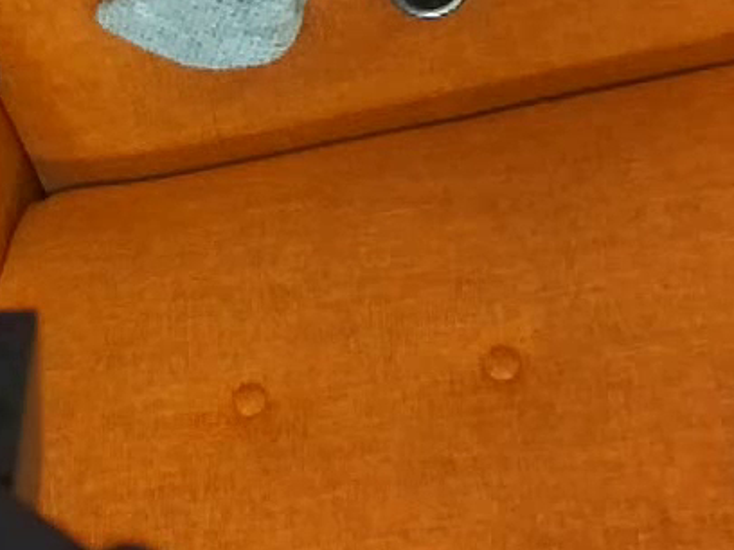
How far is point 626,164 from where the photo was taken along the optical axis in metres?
0.94

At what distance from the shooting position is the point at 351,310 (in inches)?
36.94

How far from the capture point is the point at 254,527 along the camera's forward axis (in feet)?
2.90

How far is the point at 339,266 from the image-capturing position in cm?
95.7

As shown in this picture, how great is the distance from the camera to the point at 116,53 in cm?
102.6

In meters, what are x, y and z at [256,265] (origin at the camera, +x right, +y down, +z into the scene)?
(-0.083, -0.007, 0.974)

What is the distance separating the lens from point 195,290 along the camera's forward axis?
0.98 m

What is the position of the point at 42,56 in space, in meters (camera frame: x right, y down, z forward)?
(-0.263, -0.177, 1.039)

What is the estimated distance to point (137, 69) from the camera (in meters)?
1.03

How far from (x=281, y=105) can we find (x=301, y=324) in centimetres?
20.2

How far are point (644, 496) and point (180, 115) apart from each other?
46.7 centimetres

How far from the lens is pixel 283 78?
1.03 meters

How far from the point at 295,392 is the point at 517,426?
0.500ft

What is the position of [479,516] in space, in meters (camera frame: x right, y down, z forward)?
(0.066, 0.149, 0.848)

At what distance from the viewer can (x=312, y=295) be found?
3.122 feet

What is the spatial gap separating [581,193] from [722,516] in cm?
23.7

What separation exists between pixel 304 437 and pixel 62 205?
33.3cm

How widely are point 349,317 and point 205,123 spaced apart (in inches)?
9.03
